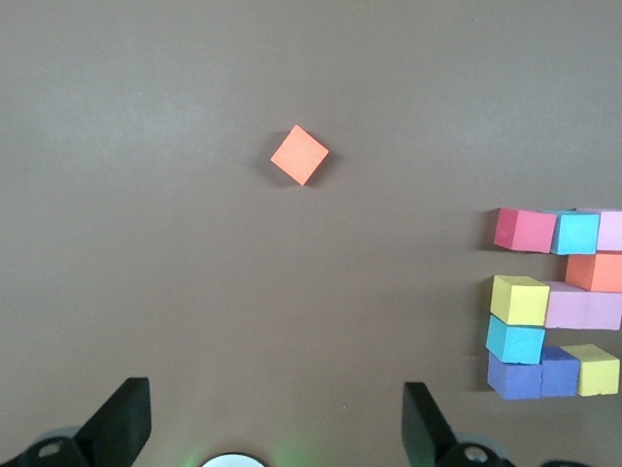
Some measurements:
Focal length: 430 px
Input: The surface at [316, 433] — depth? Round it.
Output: ~74 cm
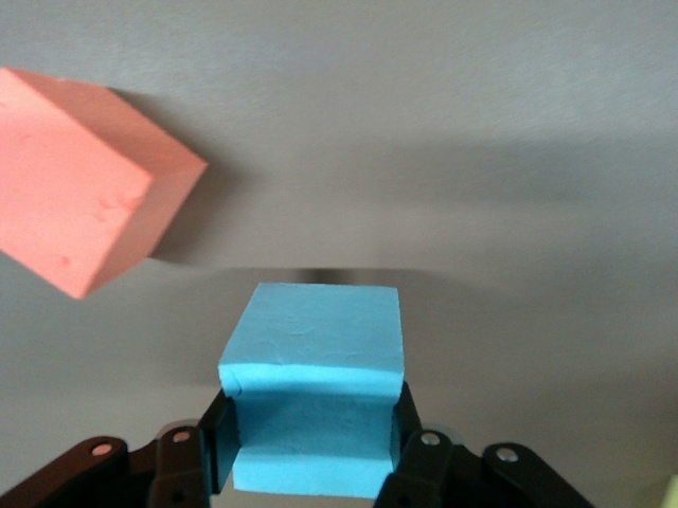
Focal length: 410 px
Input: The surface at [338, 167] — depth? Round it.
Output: ~20 cm
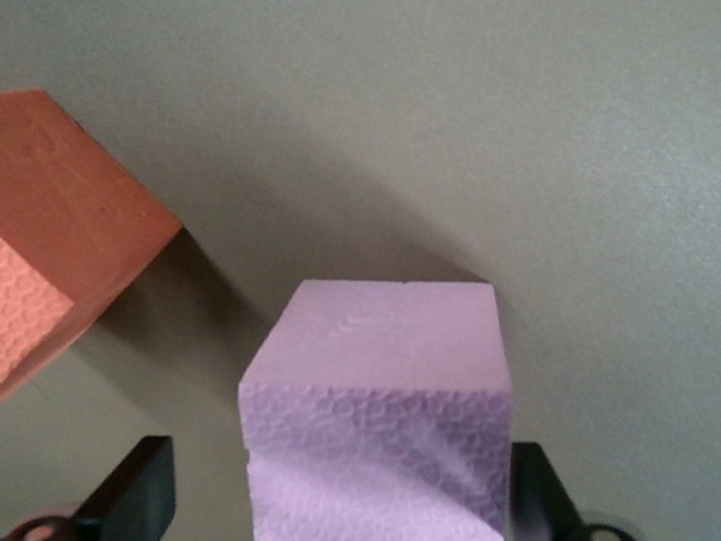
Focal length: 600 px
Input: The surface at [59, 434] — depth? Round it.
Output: ~22 cm
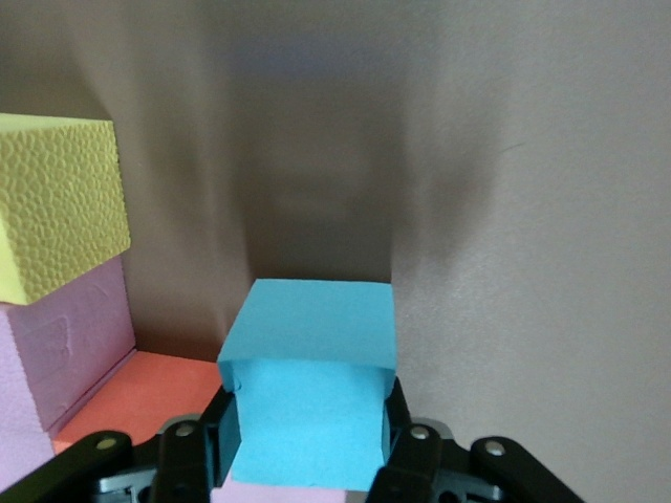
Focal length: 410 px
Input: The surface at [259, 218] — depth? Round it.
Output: ~18 cm
